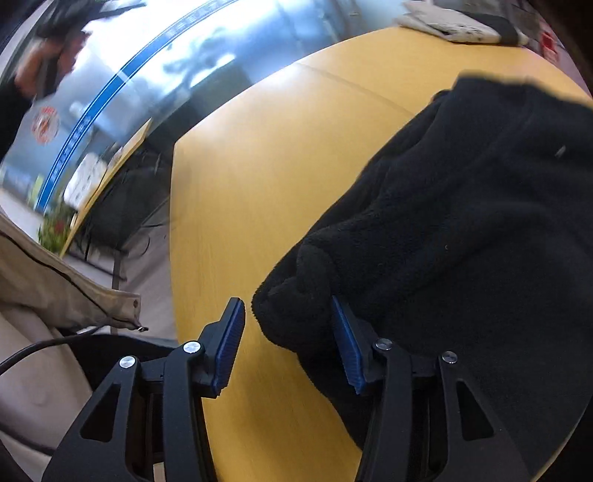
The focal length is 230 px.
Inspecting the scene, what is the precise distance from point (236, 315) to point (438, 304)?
0.367 ft

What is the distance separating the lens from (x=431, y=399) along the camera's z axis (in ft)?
0.175

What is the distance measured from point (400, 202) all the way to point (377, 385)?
10.1 cm

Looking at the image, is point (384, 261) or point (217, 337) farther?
point (384, 261)

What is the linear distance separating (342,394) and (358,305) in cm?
5.5

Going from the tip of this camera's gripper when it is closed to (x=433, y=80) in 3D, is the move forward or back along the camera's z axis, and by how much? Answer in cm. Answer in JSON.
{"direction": "forward", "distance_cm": 10.9}

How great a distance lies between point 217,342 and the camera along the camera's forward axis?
8.2 centimetres

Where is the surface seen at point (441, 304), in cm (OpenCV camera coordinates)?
(8.9, 3.4, 10.7)

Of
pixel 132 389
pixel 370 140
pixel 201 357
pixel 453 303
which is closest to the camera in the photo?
pixel 132 389

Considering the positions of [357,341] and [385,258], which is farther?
[385,258]

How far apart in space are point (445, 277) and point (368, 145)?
0.182 m

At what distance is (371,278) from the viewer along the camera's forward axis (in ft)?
0.398

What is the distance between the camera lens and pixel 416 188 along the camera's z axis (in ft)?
0.392

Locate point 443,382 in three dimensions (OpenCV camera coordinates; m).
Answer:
(0.051, 0.045, 0.051)

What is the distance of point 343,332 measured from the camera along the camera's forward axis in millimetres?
92

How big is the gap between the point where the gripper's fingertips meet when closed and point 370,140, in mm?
215

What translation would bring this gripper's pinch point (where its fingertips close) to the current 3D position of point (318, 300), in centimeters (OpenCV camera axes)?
(1.5, -0.8, -1.4)

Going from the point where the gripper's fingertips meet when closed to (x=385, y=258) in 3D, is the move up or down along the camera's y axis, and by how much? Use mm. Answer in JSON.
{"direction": "up", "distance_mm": 29}

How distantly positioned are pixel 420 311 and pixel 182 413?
12.5 centimetres

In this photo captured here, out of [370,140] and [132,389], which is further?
[370,140]

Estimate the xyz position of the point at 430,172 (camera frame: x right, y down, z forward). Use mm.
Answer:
(91, -46, 119)

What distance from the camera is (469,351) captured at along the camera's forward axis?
87 millimetres

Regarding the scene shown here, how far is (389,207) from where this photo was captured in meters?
0.123

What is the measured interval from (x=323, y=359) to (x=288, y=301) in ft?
0.151

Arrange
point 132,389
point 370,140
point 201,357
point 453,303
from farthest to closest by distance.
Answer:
point 370,140, point 453,303, point 201,357, point 132,389

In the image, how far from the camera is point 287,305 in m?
0.121

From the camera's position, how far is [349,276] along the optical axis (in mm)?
121
